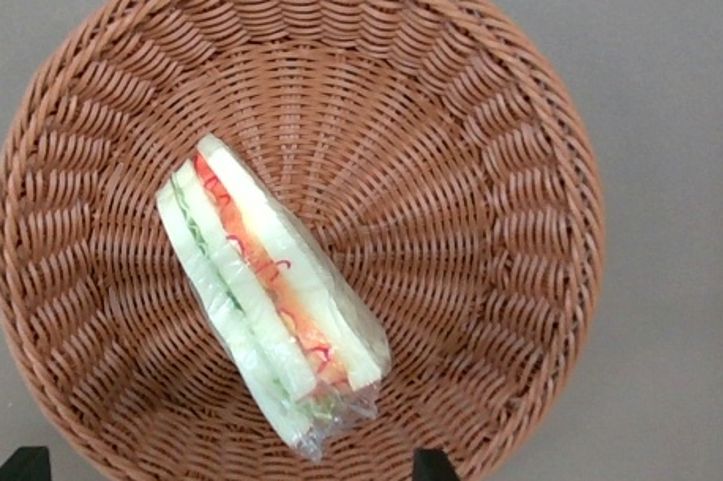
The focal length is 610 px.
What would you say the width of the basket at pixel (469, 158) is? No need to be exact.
11 inches

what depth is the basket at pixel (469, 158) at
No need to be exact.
13 inches

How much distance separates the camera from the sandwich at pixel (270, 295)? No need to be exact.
10 inches

